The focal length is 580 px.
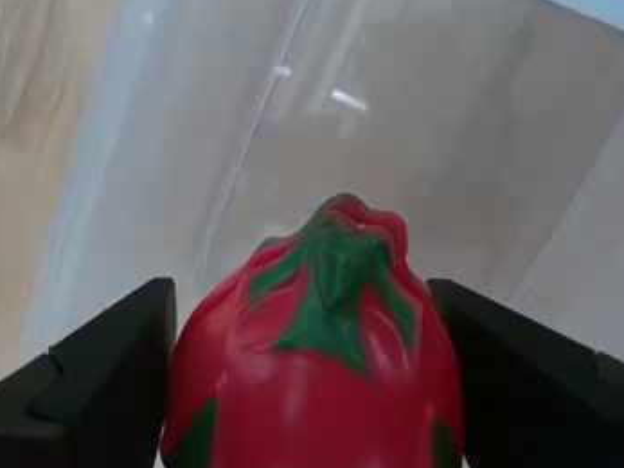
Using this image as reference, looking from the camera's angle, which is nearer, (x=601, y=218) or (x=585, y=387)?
(x=585, y=387)

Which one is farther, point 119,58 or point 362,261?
point 119,58

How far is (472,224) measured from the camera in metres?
0.150

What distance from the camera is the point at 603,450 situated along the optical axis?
0.212 ft

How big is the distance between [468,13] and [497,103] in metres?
0.022

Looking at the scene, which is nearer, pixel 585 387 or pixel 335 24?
pixel 585 387

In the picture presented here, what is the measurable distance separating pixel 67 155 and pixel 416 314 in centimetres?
11.8

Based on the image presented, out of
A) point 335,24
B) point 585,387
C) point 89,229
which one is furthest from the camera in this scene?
point 89,229

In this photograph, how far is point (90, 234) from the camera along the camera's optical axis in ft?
0.542

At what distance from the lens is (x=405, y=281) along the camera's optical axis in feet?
0.283

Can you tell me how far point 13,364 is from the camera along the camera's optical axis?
18.2 centimetres

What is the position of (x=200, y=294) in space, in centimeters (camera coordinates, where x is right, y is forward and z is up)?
(-3.2, 16.5, -1.7)

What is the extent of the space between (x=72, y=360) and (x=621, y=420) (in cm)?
6.1

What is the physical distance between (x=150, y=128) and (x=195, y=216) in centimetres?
2.7

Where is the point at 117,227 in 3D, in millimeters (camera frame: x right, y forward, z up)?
(-56, 164, 2)

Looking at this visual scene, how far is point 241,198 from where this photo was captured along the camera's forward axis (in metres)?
0.155

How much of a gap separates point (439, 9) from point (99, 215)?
0.347 feet

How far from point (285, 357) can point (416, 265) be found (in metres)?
0.084

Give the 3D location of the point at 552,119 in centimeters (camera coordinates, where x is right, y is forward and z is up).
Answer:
(5.6, 14.1, 2.7)

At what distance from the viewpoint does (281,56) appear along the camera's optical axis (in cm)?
14.5

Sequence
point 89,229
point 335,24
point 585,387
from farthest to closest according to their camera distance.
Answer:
point 89,229 → point 335,24 → point 585,387

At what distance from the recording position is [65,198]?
0.536ft

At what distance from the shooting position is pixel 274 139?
0.150 metres
